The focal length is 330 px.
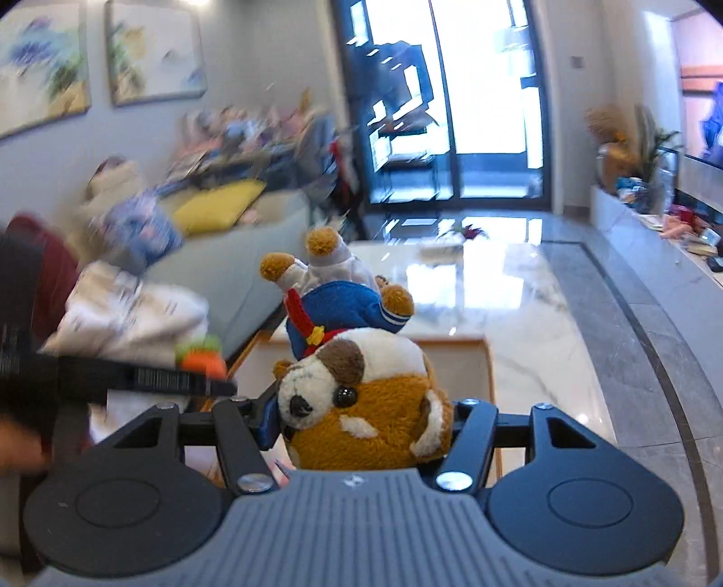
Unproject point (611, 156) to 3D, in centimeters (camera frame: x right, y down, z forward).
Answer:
(163.3, -94.3, 154.6)

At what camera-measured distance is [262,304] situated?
49.42 inches

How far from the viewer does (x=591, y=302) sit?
1.270m

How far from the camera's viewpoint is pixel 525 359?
19.12 inches

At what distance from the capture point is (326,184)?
207.1cm

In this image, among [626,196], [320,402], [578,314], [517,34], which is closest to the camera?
[320,402]

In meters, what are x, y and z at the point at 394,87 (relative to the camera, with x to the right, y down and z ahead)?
(0.342, -1.891, 2.510)

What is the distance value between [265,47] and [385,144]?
4.770ft

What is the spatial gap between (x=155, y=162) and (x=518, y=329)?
206.5 cm

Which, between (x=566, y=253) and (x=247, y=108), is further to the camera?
(x=247, y=108)

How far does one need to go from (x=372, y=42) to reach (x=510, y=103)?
1315 millimetres

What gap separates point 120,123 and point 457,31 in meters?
2.641

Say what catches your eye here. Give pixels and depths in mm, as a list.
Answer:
- stuffed dog [361, 406]: 94 mm

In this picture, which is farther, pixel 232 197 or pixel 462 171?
pixel 462 171

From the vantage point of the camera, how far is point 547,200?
247.9 cm

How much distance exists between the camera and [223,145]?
6.319 ft

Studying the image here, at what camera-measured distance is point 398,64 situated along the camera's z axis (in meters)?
2.386

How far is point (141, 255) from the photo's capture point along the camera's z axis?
1.147 meters
